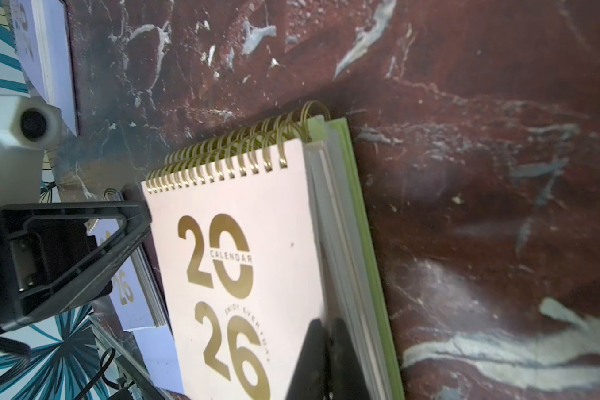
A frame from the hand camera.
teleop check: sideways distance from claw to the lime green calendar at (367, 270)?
0.016 m to the right.
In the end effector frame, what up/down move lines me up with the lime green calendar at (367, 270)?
0.001 m up.
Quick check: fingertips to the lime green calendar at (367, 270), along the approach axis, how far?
About 0.025 m.
